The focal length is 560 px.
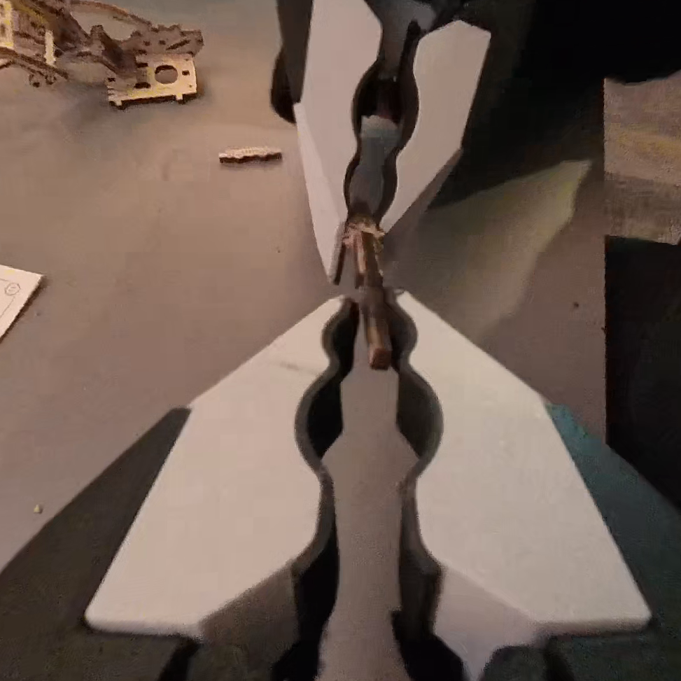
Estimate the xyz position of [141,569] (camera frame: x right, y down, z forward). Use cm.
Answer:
(-2.4, 2.8, 6.9)

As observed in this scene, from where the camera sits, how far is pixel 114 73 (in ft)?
1.027

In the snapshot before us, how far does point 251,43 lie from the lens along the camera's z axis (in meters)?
0.363

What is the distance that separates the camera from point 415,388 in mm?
100

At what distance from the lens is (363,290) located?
0.149 meters

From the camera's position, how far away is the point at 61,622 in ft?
0.210

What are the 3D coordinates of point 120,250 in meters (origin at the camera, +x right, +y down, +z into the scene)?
(-0.102, -0.042, 0.271)

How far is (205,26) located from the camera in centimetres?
37.0

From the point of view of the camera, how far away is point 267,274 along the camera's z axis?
0.265 meters

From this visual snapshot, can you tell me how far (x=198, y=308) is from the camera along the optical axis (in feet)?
0.836

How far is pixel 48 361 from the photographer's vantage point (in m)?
0.239

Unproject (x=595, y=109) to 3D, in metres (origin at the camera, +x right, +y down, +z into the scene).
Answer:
(0.154, -0.138, 0.334)
